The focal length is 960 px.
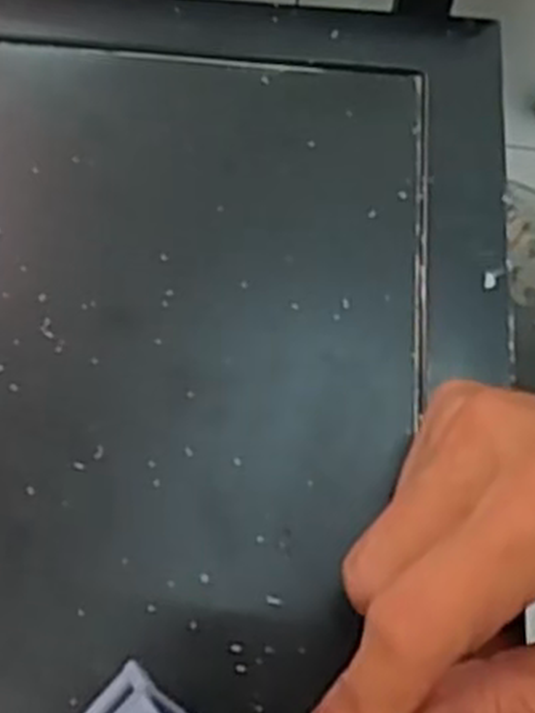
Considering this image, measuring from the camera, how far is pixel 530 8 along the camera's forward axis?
1199 mm

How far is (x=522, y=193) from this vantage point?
56.2 cm

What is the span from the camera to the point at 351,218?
1.235ft

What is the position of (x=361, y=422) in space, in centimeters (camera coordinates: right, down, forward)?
(3.2, 2.2, 34.5)

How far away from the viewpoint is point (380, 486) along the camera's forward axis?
33.8 centimetres

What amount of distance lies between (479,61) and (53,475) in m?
0.246

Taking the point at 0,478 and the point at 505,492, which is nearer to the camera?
the point at 505,492

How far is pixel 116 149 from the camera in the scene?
14.98 inches

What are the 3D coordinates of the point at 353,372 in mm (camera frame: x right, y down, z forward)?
(30, 5, 351)

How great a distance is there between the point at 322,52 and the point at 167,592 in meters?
0.225

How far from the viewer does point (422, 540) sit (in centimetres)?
26.9

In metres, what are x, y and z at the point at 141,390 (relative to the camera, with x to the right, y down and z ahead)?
(-0.045, 0.012, 0.345)

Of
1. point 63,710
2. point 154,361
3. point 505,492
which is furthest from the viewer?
point 154,361

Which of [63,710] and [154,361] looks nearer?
[63,710]

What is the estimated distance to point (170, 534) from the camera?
327 millimetres

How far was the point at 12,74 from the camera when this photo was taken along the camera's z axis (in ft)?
1.273

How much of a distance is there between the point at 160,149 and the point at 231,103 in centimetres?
3.8

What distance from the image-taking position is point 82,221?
0.368m

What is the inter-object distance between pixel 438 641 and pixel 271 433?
0.117 meters

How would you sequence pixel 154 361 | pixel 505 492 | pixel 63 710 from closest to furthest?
pixel 505 492 → pixel 63 710 → pixel 154 361

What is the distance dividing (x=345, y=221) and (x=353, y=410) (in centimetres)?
7.6

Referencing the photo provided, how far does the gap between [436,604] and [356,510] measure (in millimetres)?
96

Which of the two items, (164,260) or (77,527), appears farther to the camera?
(164,260)
